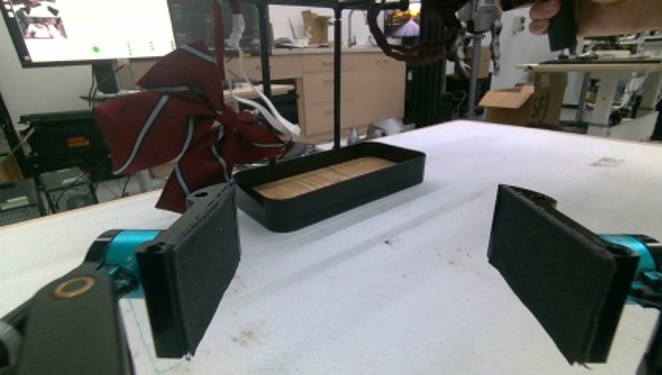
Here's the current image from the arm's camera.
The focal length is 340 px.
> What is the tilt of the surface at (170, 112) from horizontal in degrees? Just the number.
80
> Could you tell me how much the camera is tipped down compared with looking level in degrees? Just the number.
22
